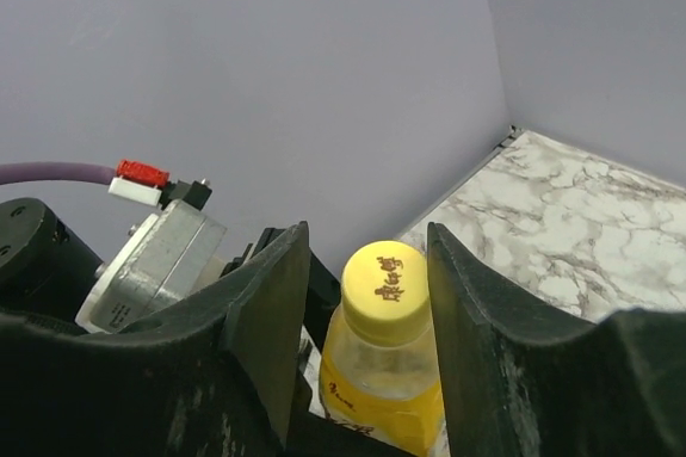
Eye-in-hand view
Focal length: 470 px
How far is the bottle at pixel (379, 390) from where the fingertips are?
7 cm.
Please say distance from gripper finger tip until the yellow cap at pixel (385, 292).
2 cm.
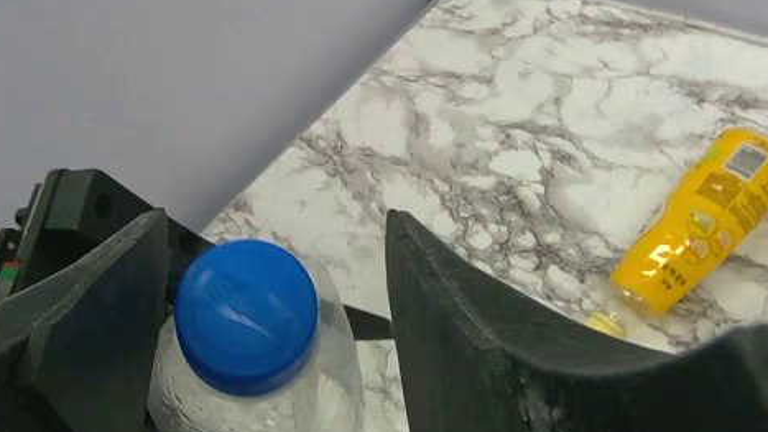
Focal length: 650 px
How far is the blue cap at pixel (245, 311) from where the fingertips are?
3 cm.
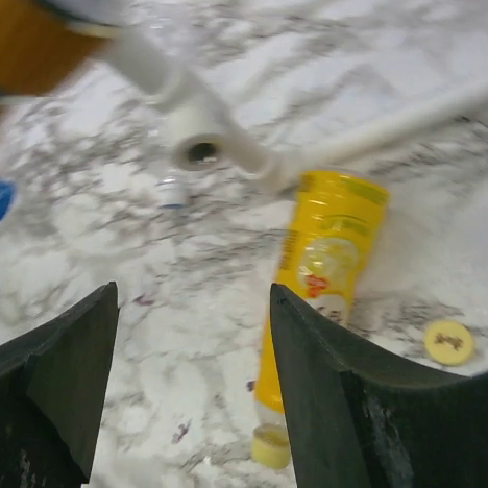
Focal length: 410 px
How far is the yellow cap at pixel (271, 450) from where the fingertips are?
20 cm.
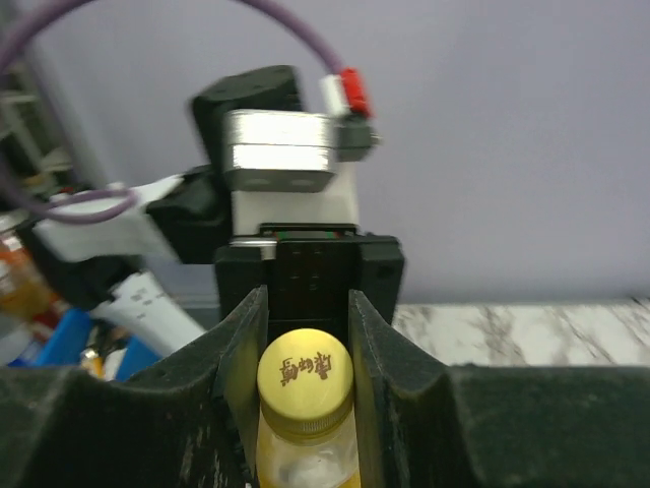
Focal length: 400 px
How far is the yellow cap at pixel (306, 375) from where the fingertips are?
5 cm.
